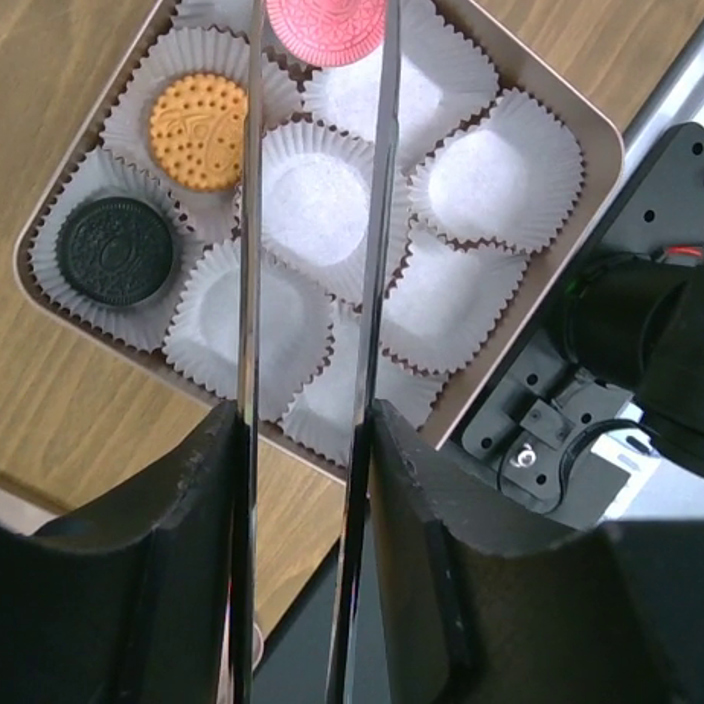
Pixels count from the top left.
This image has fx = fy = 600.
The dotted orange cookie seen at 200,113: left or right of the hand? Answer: left
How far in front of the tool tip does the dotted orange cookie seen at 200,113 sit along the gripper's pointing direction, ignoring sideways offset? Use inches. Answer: ~6.1 inches
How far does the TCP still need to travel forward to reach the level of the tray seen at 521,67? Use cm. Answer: ~16.0 centimetres
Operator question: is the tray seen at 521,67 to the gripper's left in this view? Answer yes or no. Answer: no
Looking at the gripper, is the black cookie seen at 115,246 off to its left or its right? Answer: left
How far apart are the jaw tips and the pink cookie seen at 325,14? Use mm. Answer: ~129 millimetres
